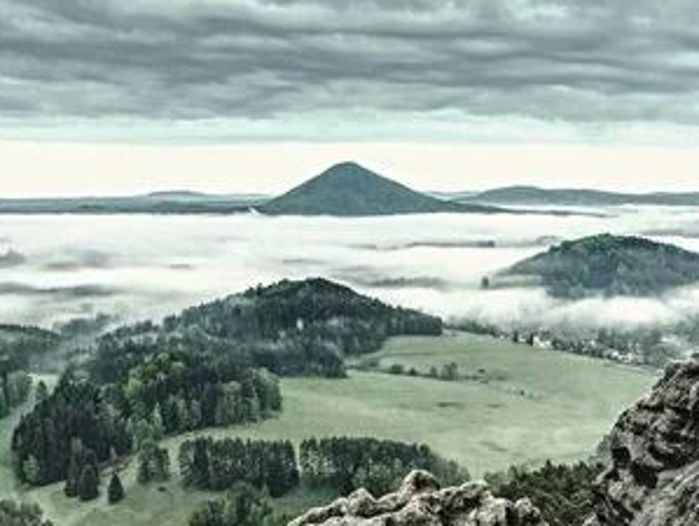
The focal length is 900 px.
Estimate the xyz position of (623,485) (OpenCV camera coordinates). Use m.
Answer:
(11.42, 9.26, 36.91)

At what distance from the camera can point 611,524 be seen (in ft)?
122

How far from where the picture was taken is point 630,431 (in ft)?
124

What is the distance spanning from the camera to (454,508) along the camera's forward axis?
34.4 meters

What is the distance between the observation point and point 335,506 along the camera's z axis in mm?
34826

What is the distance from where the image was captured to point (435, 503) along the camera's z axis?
111ft

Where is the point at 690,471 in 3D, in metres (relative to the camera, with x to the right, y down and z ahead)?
(12.86, 7.83, 33.11)

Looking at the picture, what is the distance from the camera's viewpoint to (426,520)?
32.5m

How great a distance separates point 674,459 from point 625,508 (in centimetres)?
286

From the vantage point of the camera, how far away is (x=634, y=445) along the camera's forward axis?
3701 centimetres

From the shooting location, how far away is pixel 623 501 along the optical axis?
36.0 metres

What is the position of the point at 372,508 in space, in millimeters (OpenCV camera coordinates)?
(937, 9289, 34300)

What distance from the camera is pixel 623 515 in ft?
117
